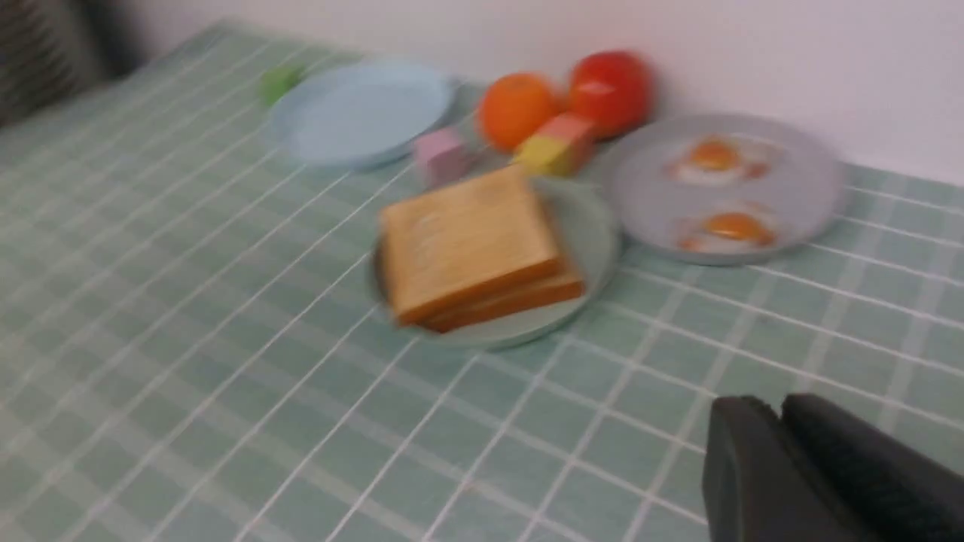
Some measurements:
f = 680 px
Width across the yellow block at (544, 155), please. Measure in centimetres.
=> 4.6
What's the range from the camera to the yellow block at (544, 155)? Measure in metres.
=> 0.567
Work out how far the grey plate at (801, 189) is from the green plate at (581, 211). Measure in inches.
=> 6.9
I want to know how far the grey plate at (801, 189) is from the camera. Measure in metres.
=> 0.543
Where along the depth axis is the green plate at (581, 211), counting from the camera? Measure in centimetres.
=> 54.1
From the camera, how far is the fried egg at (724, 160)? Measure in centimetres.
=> 56.9
